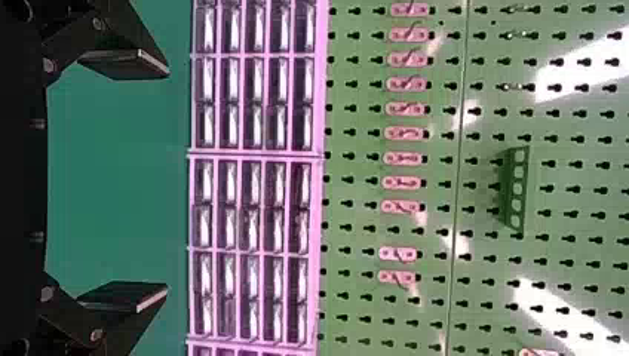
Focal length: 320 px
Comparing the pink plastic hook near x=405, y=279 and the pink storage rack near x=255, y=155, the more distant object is the pink plastic hook.
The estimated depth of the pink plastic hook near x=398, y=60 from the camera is 65cm.
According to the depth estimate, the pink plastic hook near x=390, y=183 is 67cm from the camera.
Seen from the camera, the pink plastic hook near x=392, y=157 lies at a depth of 67cm.
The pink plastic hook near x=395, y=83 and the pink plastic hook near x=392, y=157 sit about 15cm from each other.
